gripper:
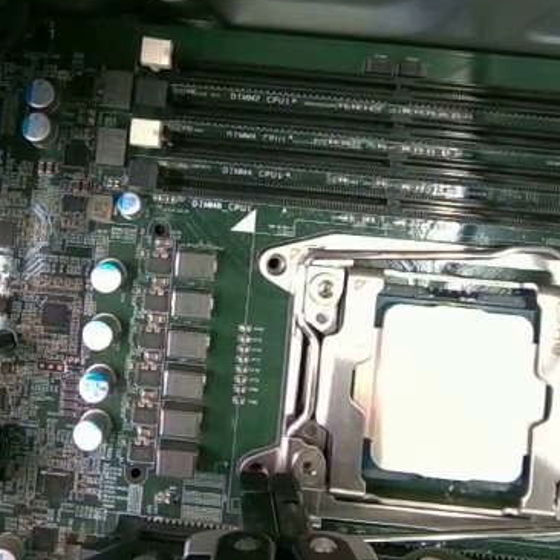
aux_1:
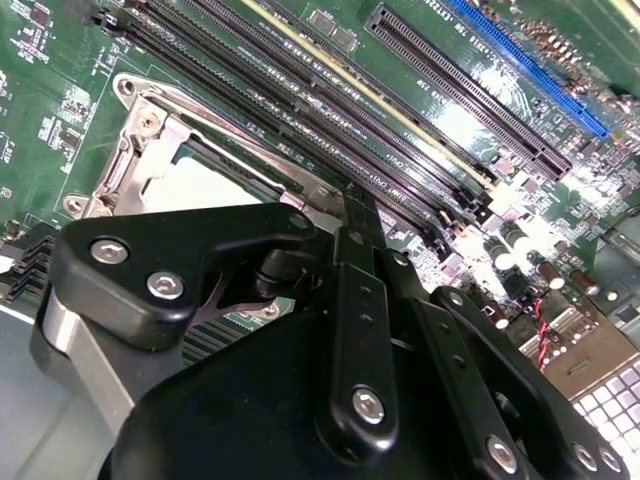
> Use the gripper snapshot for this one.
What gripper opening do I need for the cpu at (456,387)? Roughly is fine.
43 millimetres
